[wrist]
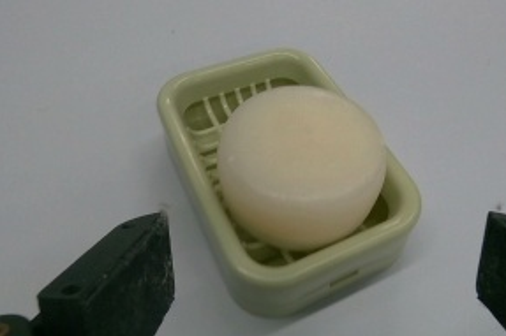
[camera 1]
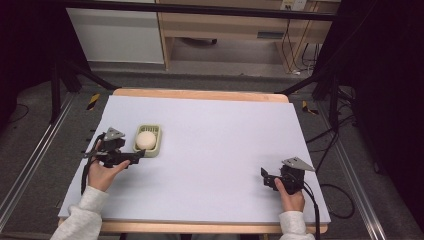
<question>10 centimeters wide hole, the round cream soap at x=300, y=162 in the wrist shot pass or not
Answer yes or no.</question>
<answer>yes</answer>
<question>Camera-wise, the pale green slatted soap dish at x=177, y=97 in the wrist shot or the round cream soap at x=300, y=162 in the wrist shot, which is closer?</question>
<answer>the round cream soap</answer>
